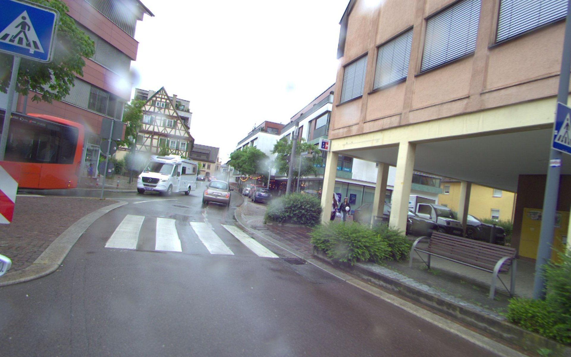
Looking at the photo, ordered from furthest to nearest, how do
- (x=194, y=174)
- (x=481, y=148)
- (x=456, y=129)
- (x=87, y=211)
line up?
(x=194, y=174), (x=87, y=211), (x=481, y=148), (x=456, y=129)

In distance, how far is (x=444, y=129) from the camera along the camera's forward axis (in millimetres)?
7184

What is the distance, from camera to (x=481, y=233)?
15.0 m

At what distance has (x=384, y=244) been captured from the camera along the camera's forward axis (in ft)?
22.2

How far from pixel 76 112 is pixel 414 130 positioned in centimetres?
1905

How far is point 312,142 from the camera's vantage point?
30610mm

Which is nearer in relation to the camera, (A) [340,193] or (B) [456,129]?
(B) [456,129]

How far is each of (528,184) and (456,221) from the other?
148 inches

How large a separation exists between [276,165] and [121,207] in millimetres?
16914

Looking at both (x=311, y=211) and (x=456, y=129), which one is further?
(x=311, y=211)

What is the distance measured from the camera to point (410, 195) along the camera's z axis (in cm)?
823

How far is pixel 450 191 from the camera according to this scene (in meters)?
41.1

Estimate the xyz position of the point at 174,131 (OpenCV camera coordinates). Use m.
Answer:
(-16.90, -7.91, 44.29)

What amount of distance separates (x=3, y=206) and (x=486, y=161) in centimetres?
1156

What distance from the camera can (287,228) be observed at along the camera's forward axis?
38.0 ft

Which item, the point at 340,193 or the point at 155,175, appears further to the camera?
the point at 340,193

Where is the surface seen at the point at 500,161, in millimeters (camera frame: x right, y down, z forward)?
(6550, -751, 9012)

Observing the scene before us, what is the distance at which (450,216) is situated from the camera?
576 inches

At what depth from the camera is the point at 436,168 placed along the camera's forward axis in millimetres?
12313

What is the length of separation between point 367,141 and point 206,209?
28.6ft

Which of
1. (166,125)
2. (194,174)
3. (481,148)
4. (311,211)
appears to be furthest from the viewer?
(166,125)

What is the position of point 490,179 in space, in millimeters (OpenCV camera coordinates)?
(9136, -306, 13160)

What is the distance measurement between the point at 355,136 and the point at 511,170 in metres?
5.49
